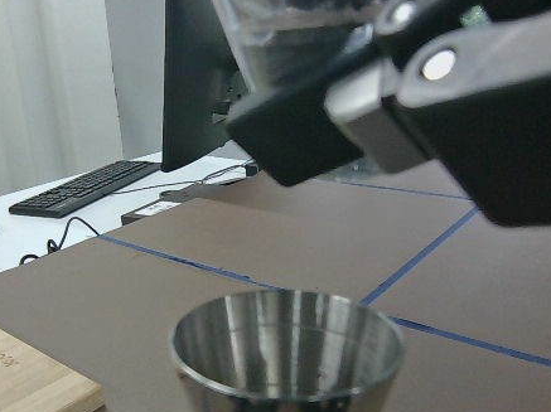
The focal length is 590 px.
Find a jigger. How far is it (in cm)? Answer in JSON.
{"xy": [288, 372], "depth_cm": 15.3}
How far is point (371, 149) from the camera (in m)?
0.102
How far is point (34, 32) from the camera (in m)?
2.512
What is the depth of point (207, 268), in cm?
68.7
